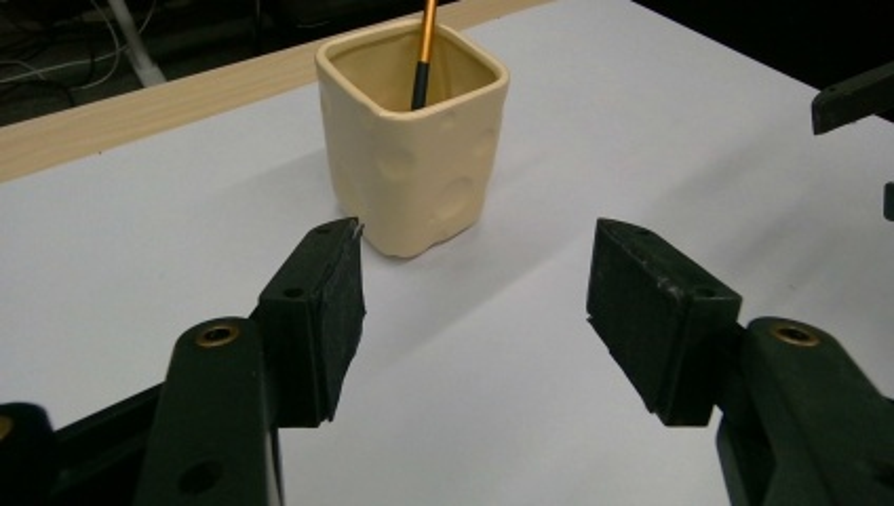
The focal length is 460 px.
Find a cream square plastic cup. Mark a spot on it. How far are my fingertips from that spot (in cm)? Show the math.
Where the fingertips would meet: pixel (487, 261), depth ≈ 11.2 cm
Cream square plastic cup: pixel (412, 157), depth ≈ 21.8 cm
Ahead = object depth - fingertip depth = 21.8 - 11.2 = 10.6 cm
Right of the fingertips ≈ -2.6 cm
Down from the fingertips ≈ -4.8 cm
Straight-line distance = sqrt(ahead^2 + right^2 + down^2) = sqrt(10.6^2 + (-2.6)^2 + (-4.8)^2) = 11.9 cm
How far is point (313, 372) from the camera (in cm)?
7.7
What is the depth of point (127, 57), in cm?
151.0
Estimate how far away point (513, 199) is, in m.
0.33
